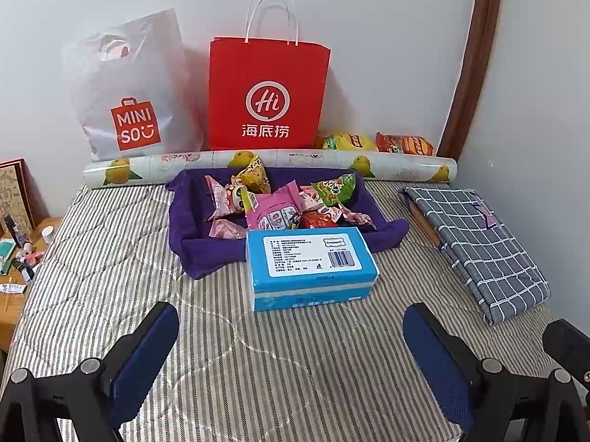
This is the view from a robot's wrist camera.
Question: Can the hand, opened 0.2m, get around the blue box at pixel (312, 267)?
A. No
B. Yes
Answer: B

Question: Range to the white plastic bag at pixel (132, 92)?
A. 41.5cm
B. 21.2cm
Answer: A

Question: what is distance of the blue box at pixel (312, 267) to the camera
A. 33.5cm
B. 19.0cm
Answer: A

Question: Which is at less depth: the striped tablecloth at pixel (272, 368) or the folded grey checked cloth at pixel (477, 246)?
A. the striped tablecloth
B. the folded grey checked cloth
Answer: A

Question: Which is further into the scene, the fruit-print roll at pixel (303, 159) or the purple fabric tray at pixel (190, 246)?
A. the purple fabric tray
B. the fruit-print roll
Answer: B

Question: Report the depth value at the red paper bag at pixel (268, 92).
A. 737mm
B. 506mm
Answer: B

